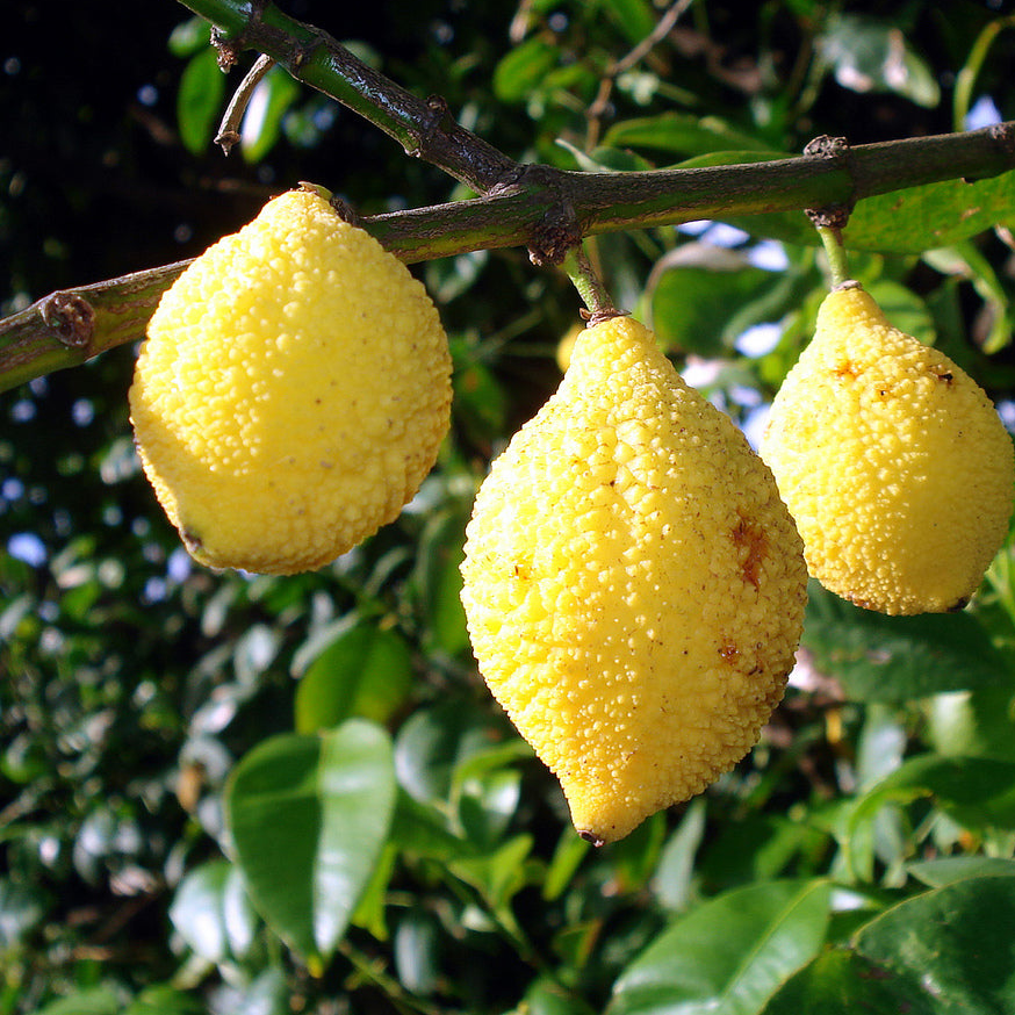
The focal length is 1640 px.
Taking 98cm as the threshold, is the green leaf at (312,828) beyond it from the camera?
No.
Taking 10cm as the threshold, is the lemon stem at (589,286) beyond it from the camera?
Yes.
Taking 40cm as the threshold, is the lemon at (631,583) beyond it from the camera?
No.
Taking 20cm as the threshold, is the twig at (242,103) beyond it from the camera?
Yes.
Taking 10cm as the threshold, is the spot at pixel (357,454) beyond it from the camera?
Yes.
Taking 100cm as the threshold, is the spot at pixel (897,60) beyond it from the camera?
No.
